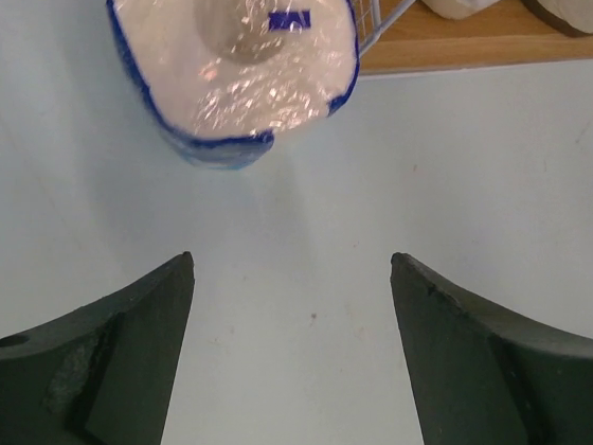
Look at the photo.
- point [529, 51] depth (from camera): 320 mm
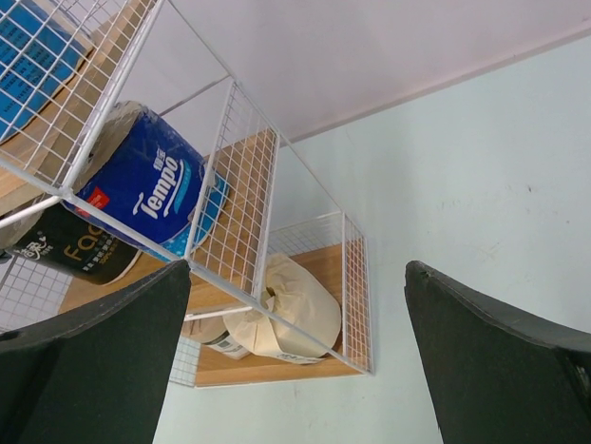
- point [323, 337] depth (from camera): 445 mm
